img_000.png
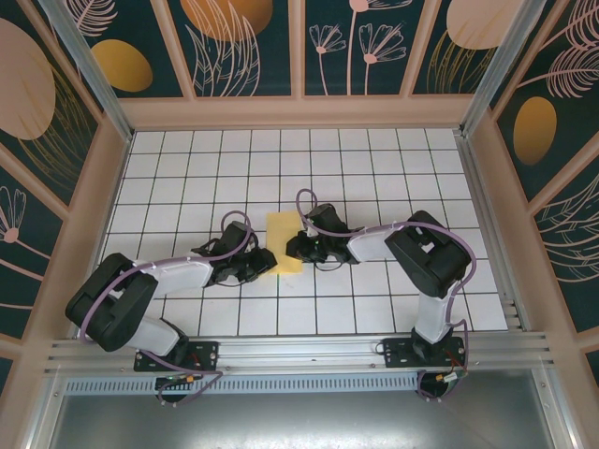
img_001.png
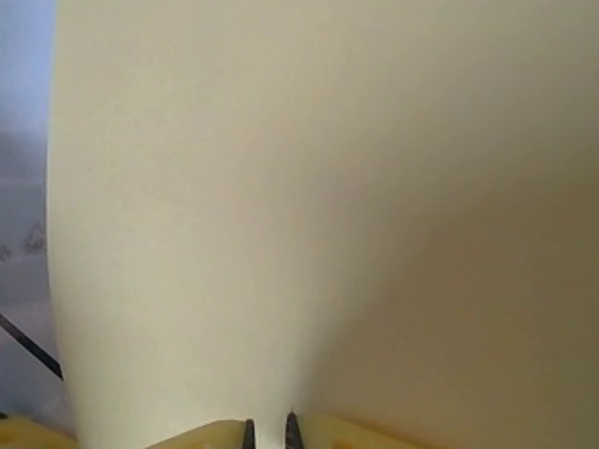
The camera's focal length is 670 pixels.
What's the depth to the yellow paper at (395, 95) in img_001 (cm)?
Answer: 7.7 centimeters
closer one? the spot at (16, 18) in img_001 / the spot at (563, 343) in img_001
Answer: the spot at (563, 343) in img_001
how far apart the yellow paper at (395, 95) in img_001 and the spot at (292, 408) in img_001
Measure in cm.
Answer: 4.8 centimeters
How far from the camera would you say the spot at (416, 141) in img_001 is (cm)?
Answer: 7.6 centimeters
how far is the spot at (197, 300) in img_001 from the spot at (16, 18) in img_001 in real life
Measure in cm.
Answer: 8.0 centimeters
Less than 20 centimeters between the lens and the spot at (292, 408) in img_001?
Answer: yes
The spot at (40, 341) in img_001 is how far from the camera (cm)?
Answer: 16.4 centimeters
